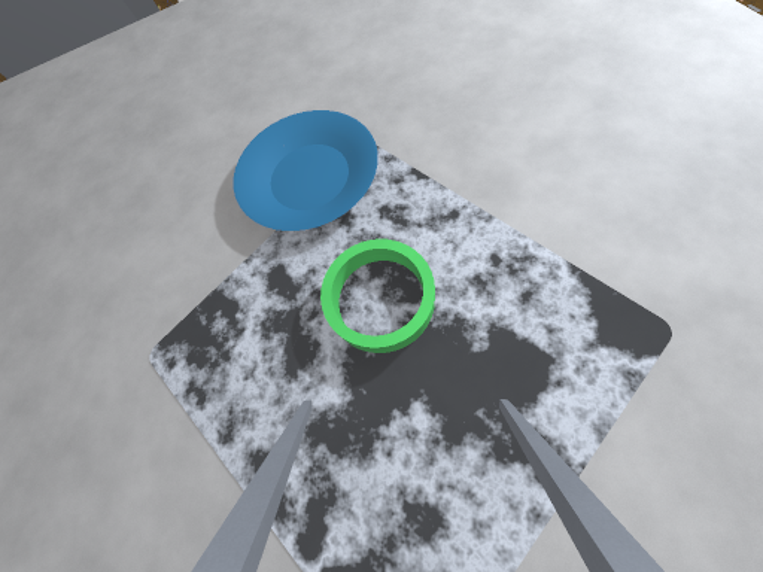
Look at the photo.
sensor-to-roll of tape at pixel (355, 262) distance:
0.291 m
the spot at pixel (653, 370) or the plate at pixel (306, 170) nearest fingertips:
the spot at pixel (653, 370)
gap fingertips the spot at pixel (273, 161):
0.305 m
